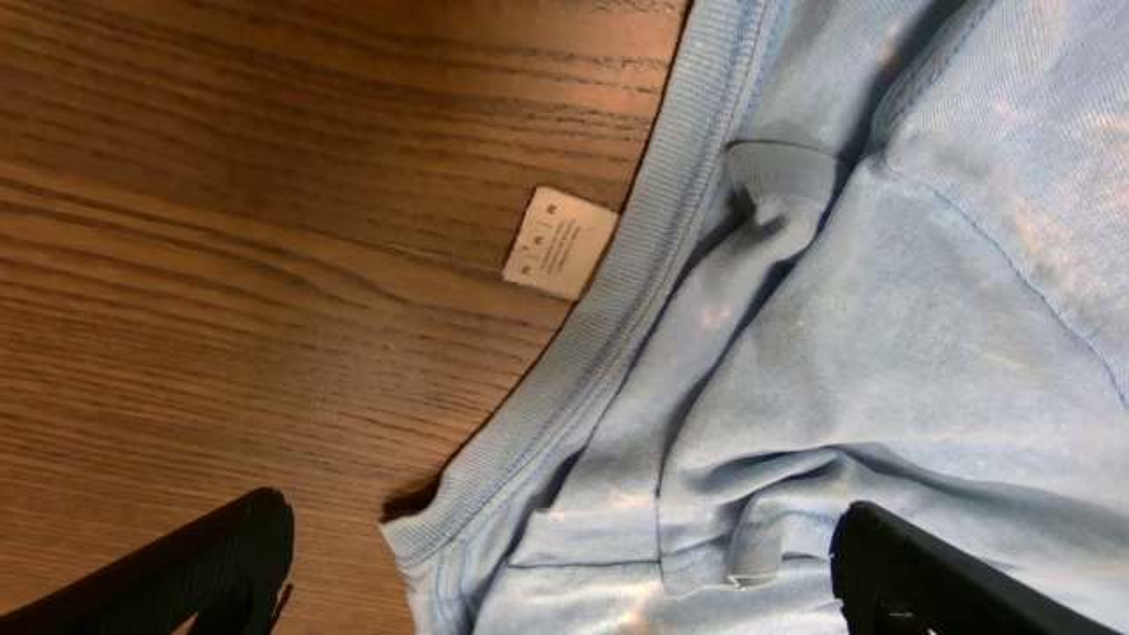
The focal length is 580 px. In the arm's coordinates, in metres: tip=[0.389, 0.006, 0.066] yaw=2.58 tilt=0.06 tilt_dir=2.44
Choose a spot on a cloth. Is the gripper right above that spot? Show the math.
Cloth: pixel (840, 343)
Where the gripper would land: (547, 321)
Gap right in the picture ≈ 0.085 m
Gap up in the picture ≈ -0.008 m
Picture right, in the arm's axes = (cos(yaw), sin(yaw)) = (cos(2.58), sin(2.58)) = (-0.846, 0.533)
Picture up, in the arm's axes = (-sin(yaw), cos(yaw)) = (-0.533, -0.846)
Move = gap right × picture right + gap up × picture up = 0.085 × (-0.846, 0.533) + (-0.008) × (-0.533, -0.846) = (-0.068, 0.052) m
Goal = tip + move = (0.389, 0.006) + (-0.068, 0.052) = (0.321, 0.058) m
Distance to move = √((-0.068)² + 0.052²) = 0.086 m
Lined up (within 0.02 m)? 0.086 ≥ 0.02, so no
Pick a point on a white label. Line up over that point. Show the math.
White label: pixel (567, 231)
Where the gripper would land: (547, 321)
Gap right in the picture ≈ 0.005 m
Gap up in the picture ≈ 0.026 m
Picture right, in the arm's axes = (cos(yaw), sin(yaw)) = (cos(2.58), sin(2.58)) = (-0.846, 0.533)
Picture up, in the arm's axes = (-sin(yaw), cos(yaw)) = (-0.533, -0.846)
Move = gap right × picture right + gap up × picture up = 0.005 × (-0.846, 0.533) + 0.026 × (-0.533, -0.846) = (-0.018, -0.019) m
Goal = tip + move = (0.389, 0.006) + (-0.018, -0.019) = (0.371, -0.013) m
Distance to move = √((-0.018)² + (-0.019)²) = 0.026 m
Lined up before the move (within 0.02 m)? 0.026 ≥ 0.02, so no
